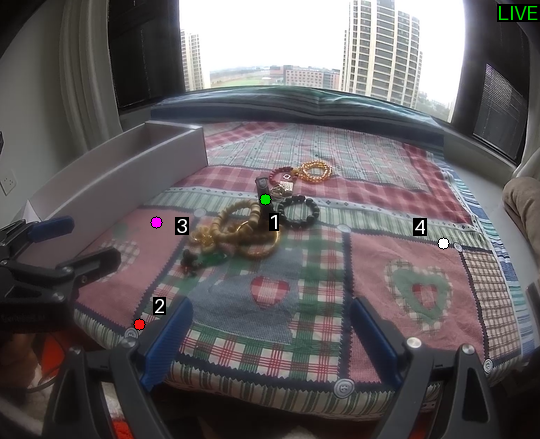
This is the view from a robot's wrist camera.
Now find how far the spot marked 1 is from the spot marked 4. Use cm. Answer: 33.8
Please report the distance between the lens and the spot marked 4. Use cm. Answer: 30.7
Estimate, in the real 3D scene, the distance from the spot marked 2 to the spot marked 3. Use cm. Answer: 19.6
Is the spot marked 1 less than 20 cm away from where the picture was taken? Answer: no
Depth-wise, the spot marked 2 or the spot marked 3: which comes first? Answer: spot marked 2
